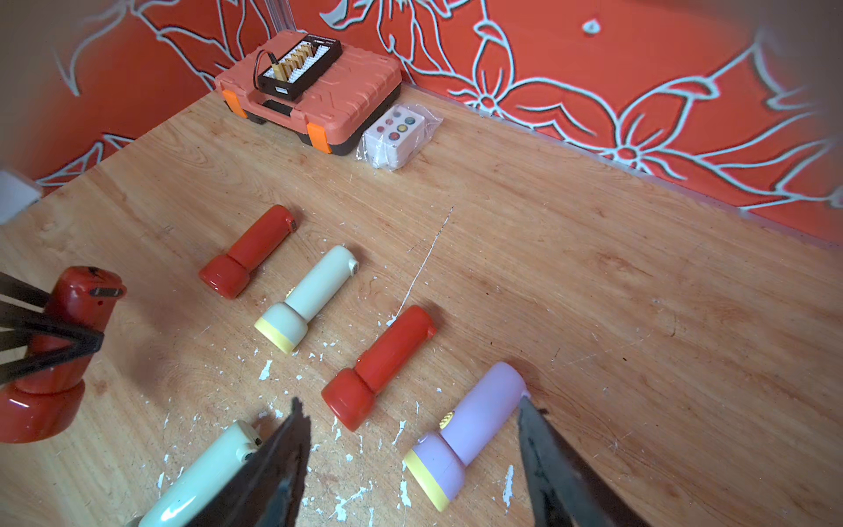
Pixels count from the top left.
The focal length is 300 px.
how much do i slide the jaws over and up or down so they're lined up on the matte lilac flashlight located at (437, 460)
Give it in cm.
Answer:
right by 1.9, then down by 15.1
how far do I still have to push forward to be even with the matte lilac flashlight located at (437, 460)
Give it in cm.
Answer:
8.0
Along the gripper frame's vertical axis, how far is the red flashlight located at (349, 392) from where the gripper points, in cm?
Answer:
down by 12.9
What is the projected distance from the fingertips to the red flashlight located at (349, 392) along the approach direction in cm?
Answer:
12.1
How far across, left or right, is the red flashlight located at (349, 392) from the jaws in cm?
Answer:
left by 5.7
